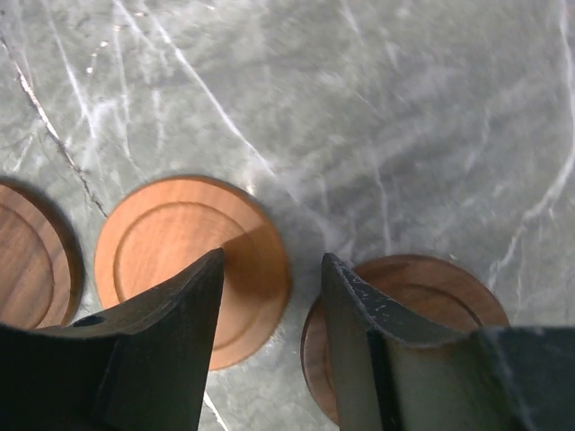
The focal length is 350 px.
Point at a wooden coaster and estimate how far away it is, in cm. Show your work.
Pixel: (176, 219)
Opposite edges: (112, 213), (282, 313)
Size in pixels = √((282 - 112)² + (313 - 213)²) = 197 px
Physical size ≈ 8.9 cm
Distance = focal length · physical size / size in pixels = 350 · 8.9 / 197 = 15.8 cm
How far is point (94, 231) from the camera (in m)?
0.166
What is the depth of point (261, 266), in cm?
15.4
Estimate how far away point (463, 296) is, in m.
0.144
